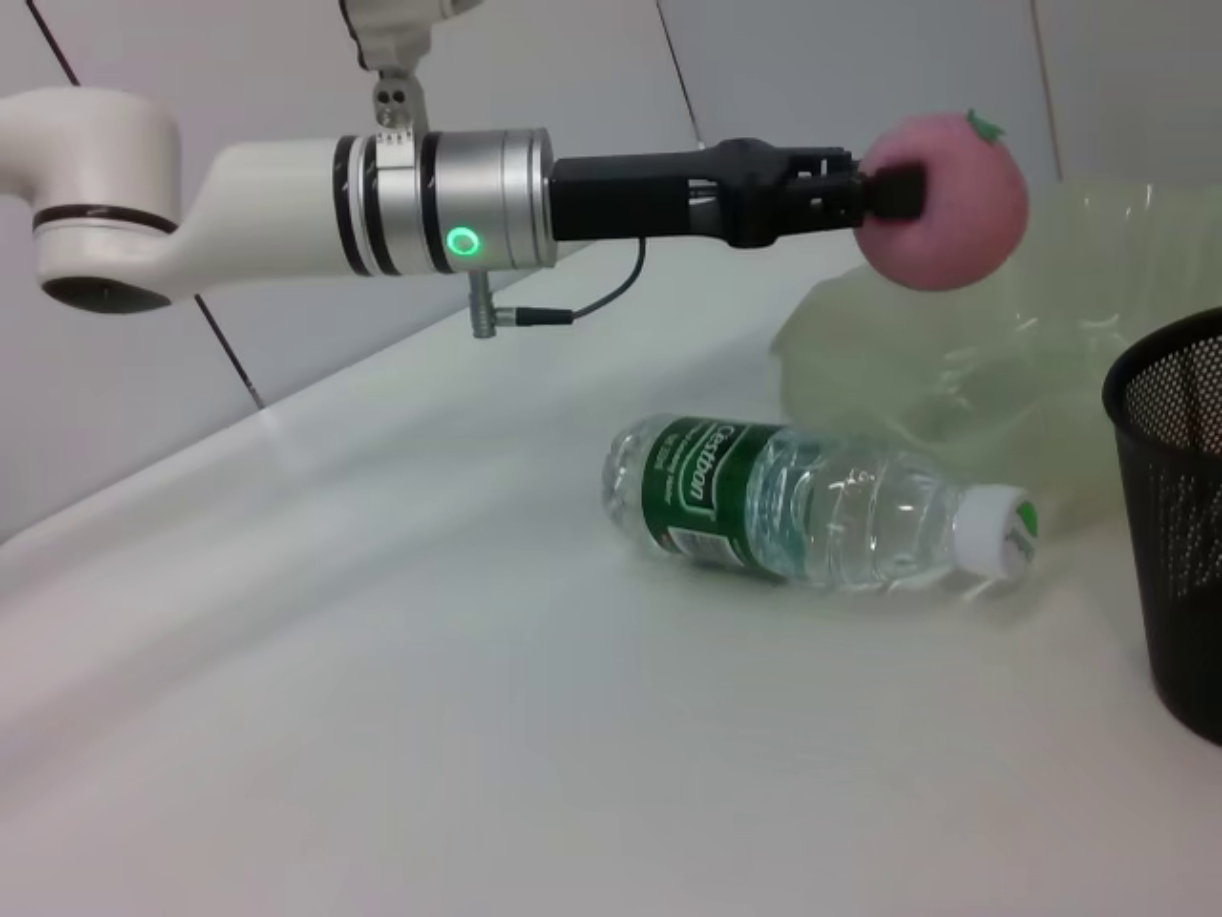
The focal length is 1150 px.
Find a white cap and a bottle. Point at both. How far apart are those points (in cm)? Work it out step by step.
White cap: at (995, 520), depth ≈ 39.4 cm
Bottle: at (846, 514), depth ≈ 42.7 cm
Gap across the image ≈ 4.4 cm
Depth gap = 42.7 - 39.4 = 3.3 cm
Total distance = sqrt(gap across the image^2 + depth gap^2) = sqrt(4.4^2 + 3.3^2) = 5.5 cm
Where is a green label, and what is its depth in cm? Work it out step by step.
Position in the image: (701, 459)
Edges: (701, 560), (714, 421)
Span in the image = sqrt((714 - 701)^2 + (560 - 421)^2) = 140 px
Physical span ≈ 5.7 cm
Distance from the camera = focal length * physical span / span in the image = 1150 * 5.7 / 140 = 46.8 cm
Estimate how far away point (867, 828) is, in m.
0.355
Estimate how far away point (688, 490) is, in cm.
46.1
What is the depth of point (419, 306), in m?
0.894
